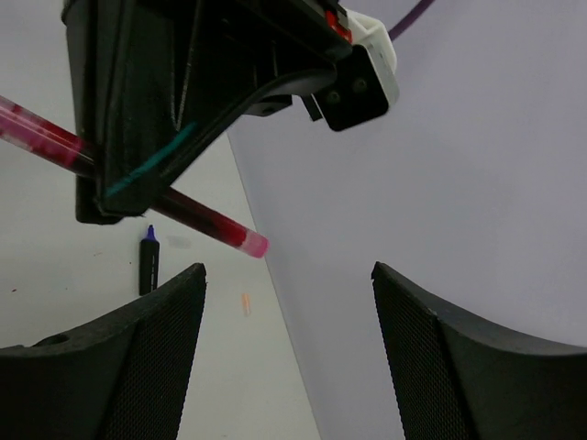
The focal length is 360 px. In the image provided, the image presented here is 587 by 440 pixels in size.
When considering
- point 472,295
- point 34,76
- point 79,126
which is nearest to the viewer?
point 79,126

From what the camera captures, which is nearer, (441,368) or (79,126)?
(441,368)

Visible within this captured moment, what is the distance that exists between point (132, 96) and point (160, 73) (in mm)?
13

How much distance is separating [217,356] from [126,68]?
0.518 m

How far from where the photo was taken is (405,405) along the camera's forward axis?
0.344 feet

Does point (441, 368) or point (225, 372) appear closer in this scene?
point (441, 368)

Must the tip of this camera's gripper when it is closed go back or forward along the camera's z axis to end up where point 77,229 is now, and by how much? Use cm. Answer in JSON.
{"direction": "forward", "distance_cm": 25.2}

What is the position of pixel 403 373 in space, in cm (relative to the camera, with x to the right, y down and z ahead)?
(3.3, 4.6, 10.7)

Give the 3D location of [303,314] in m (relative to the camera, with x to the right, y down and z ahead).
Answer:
(0.025, 0.210, 0.800)

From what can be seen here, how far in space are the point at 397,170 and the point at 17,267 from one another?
0.616 meters

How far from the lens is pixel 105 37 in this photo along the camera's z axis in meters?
0.102

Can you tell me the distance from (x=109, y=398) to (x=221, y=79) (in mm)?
106

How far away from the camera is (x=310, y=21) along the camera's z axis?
0.141m

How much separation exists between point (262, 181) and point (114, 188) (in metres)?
0.719

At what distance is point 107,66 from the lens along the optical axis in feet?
0.327

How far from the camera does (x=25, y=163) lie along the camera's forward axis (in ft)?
1.216

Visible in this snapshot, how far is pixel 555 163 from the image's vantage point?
605mm

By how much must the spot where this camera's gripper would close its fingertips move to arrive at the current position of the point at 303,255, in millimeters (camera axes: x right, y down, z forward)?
(27, 55, 642)

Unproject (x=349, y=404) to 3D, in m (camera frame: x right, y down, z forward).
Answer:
(0.126, 0.400, 0.773)

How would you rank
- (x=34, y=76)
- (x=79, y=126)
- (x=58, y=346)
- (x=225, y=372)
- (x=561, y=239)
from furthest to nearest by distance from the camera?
(x=561, y=239) > (x=225, y=372) > (x=34, y=76) > (x=79, y=126) > (x=58, y=346)

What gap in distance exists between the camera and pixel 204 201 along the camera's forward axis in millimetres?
646

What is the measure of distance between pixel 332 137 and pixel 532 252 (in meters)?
0.430

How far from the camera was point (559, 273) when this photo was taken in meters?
0.617

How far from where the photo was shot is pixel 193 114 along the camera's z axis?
120 millimetres

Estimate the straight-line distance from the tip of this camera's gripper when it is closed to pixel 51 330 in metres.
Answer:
0.314

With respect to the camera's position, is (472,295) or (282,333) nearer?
(472,295)

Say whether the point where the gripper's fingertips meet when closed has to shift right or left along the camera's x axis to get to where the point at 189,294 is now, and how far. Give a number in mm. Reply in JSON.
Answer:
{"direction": "left", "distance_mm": 33}
